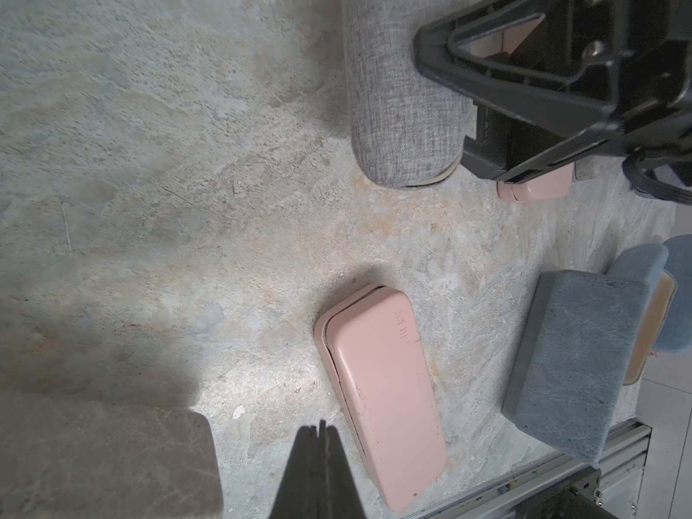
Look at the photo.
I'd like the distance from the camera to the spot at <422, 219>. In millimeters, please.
~246 mm
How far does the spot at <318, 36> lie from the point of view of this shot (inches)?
~7.4 in
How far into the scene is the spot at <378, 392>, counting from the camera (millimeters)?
~200 mm
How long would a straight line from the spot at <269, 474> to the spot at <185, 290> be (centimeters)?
~13.6 cm
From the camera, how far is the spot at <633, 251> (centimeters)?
~39.8 cm
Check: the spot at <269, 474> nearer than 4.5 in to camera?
No
